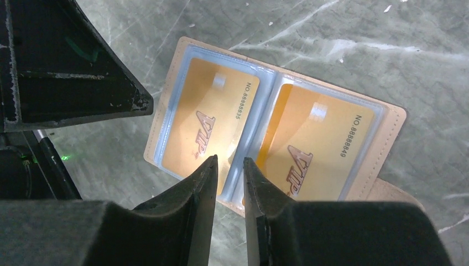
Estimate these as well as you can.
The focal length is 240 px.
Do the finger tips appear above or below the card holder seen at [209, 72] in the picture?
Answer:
The finger tips appear below the card holder seen at [209, 72] in the picture.
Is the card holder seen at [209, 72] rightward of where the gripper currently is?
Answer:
no
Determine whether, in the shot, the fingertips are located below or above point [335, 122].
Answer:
The fingertips appear below point [335, 122] in the shot.
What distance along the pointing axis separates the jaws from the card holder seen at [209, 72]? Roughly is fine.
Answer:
The card holder seen at [209, 72]: 6cm.
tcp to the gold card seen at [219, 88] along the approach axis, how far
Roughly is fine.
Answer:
Approximately 5cm.
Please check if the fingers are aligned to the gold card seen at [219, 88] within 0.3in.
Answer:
no
